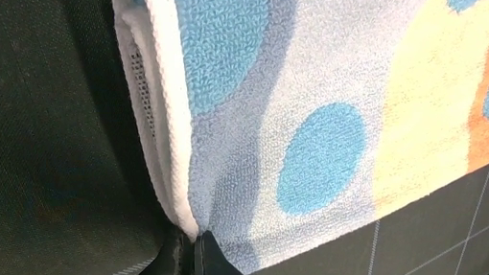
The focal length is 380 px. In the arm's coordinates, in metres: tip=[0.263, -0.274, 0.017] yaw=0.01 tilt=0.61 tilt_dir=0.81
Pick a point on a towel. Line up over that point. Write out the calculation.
Towel: pixel (311, 95)
Going straight down, the gripper lands at: (184, 229)
Error right in the picture ≈ 0.045 m
Error up in the picture ≈ 0.054 m
Picture right, in the arm's axes = (cos(yaw), sin(yaw)) = (cos(0.01), sin(0.01)) = (1.000, 0.010)
Picture up, in the arm's axes = (-sin(yaw), cos(yaw)) = (-0.010, 1.000)
Move = error right × picture right + error up × picture up = 0.045 × (1.000, 0.010) + 0.054 × (-0.010, 1.000) = (0.044, 0.054) m
Goal = tip + move = (0.263, -0.274) + (0.044, 0.054) = (0.307, -0.220) m
Distance to move = √(0.044² + 0.054²) = 0.070 m
Already lined up (within 0.02 m)? 0.070 ≥ 0.02, so no
